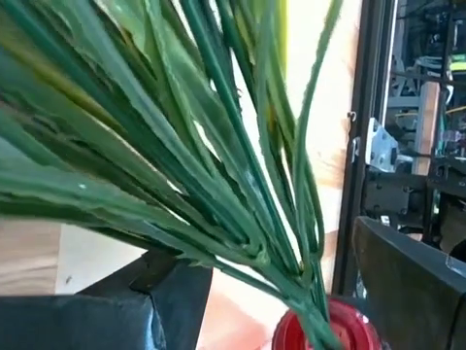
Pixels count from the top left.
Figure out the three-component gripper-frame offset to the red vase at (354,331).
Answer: Roughly 3.5cm to the right, 5.8cm down and 1.3cm forward.
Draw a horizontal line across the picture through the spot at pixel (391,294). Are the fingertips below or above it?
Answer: In the picture, the fingertips are above the spot at pixel (391,294).
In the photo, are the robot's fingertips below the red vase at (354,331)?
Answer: No.
